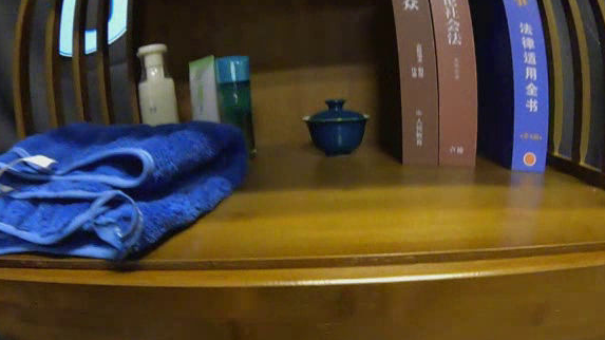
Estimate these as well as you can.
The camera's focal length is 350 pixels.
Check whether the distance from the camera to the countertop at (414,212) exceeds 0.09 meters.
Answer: Yes
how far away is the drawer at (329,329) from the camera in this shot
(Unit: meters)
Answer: 0.128
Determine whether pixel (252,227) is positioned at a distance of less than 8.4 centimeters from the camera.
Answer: No
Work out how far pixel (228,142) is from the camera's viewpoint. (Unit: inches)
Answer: 10.8
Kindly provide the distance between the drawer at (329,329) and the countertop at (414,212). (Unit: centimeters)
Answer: 9.7
